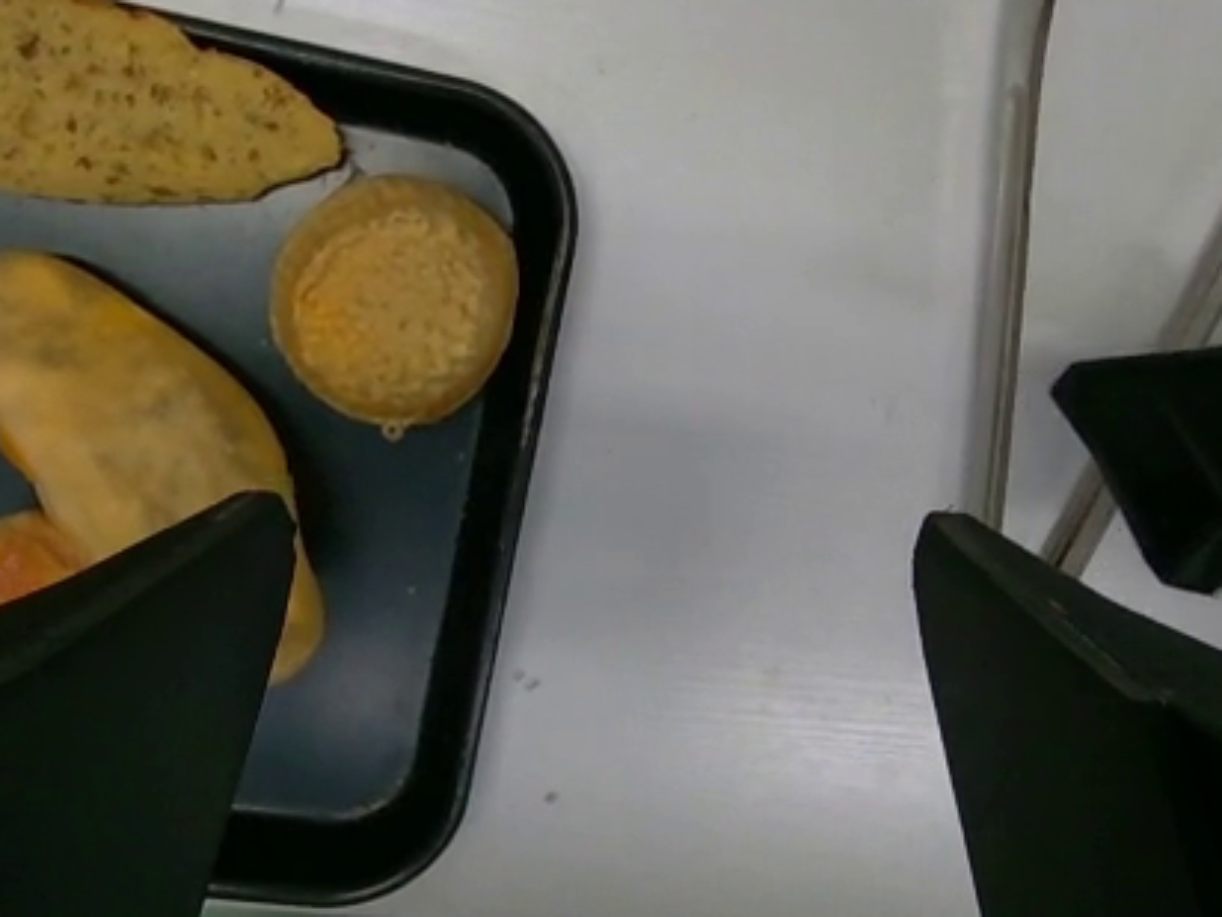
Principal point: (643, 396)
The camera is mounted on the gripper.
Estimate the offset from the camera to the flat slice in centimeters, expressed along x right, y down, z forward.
(-13.3, -7.3, 28.9)
